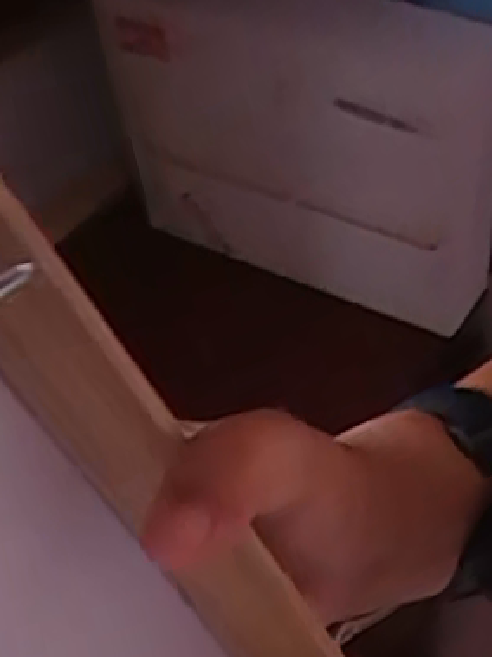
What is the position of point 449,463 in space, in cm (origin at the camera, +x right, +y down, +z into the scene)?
(6.4, 4.2, 31.4)

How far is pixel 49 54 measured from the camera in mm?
778

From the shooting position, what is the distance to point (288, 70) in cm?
72.4

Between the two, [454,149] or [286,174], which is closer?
[454,149]

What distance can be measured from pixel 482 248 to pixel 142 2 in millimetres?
299

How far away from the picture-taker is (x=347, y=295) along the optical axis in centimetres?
81.7

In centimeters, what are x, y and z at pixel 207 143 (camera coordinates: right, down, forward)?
(-2.7, -13.4, 77.4)

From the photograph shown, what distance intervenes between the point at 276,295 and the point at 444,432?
19.82 inches

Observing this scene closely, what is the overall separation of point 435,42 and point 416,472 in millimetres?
433

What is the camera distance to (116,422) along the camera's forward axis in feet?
0.78

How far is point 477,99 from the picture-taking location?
684mm

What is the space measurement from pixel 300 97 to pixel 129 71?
0.14m

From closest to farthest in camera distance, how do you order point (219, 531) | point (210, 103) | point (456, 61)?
point (219, 531) → point (456, 61) → point (210, 103)

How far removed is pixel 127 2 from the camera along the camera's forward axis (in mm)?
761

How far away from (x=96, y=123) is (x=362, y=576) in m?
0.63

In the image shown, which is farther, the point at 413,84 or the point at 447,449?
the point at 413,84

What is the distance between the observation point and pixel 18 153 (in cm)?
86.0

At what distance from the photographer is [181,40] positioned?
72.2 cm

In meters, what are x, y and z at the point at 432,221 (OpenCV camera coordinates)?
(0.130, -0.074, 0.714)

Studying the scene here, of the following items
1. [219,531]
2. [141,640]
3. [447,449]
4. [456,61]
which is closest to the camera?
[219,531]

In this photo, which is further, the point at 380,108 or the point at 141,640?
the point at 380,108

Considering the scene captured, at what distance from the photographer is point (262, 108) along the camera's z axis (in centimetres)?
73.8

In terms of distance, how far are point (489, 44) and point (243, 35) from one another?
6.37 inches
